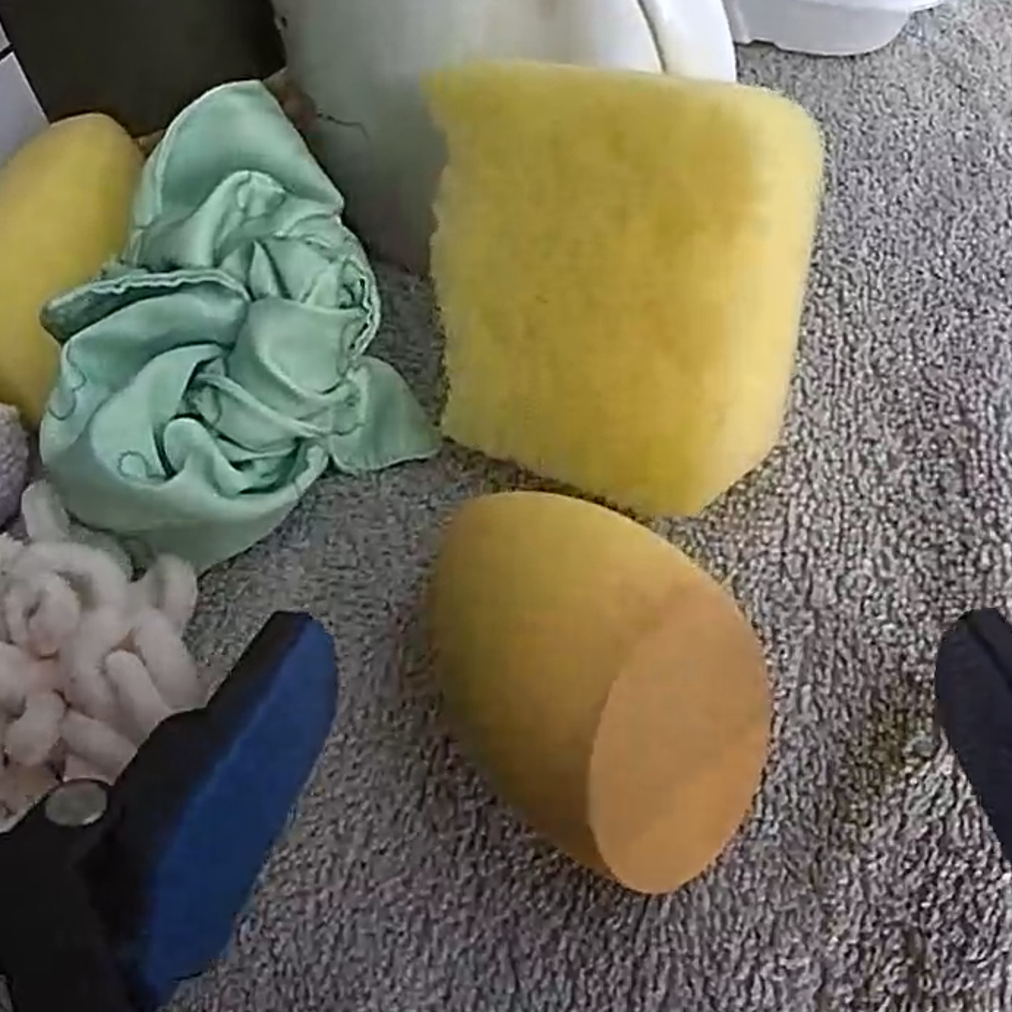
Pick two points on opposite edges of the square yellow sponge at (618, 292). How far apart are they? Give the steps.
Physical size: about 6.1 cm
Edges: (430, 276), (801, 308)
Size in pixels = sqrt((801 - 430)^2 + (308 - 276)^2) = 372 px
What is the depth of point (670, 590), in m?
0.101
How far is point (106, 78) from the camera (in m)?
0.179
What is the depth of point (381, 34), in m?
0.160
